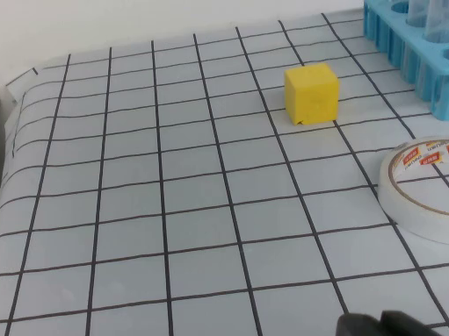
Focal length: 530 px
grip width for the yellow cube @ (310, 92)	44 millimetres
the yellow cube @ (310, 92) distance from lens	440 millimetres
